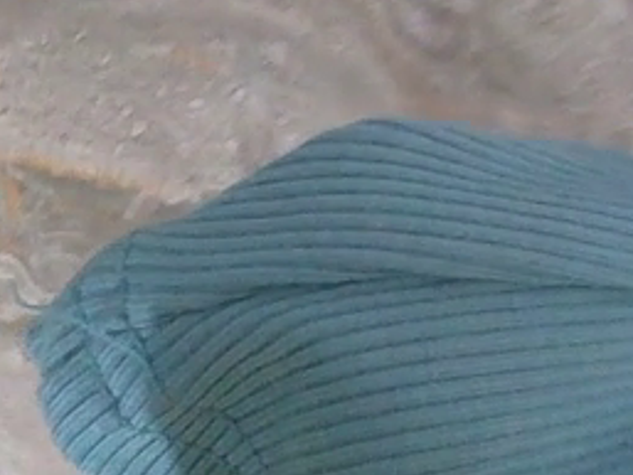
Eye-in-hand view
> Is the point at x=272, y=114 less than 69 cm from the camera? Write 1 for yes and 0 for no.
1
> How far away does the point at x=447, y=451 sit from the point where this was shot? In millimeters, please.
86 mm.
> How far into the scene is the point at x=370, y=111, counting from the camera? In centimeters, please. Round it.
36 cm.
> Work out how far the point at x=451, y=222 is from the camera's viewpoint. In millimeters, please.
99 mm.
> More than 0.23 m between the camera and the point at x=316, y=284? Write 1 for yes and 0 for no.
0
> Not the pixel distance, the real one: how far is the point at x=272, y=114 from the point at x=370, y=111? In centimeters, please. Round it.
4 cm.
